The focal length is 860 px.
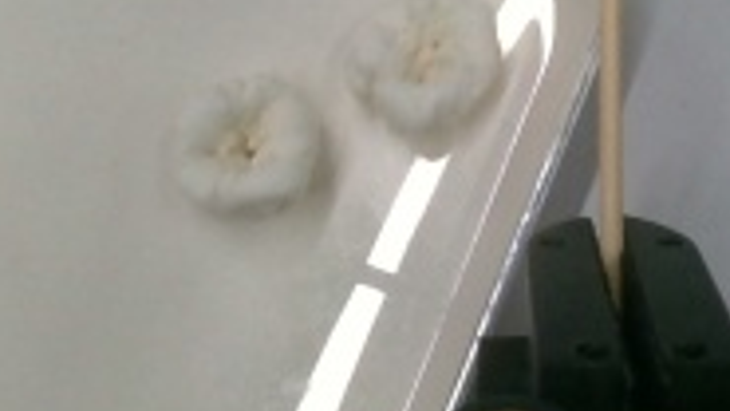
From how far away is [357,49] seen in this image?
134 millimetres

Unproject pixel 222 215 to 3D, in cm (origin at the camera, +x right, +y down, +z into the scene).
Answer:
(-2.2, 0.2, 14.5)

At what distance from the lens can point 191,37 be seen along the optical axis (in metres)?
0.153

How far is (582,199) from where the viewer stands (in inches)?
5.28

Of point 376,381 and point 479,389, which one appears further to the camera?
point 376,381

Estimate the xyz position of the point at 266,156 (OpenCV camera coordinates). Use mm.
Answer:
(-14, -7, 134)

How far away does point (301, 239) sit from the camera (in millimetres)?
141

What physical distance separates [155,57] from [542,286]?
0.090 metres

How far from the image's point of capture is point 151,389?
0.143 metres

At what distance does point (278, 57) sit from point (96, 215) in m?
0.040

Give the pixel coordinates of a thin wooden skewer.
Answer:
(613,5)

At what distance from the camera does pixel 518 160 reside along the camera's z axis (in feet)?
0.442

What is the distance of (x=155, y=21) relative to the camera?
0.155m

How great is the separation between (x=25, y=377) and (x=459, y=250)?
0.241 ft

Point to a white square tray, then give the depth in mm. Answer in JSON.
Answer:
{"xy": [73, 361], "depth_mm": 147}

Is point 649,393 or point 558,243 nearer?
point 649,393

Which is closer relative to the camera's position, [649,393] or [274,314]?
[649,393]

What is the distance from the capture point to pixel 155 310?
0.476 ft
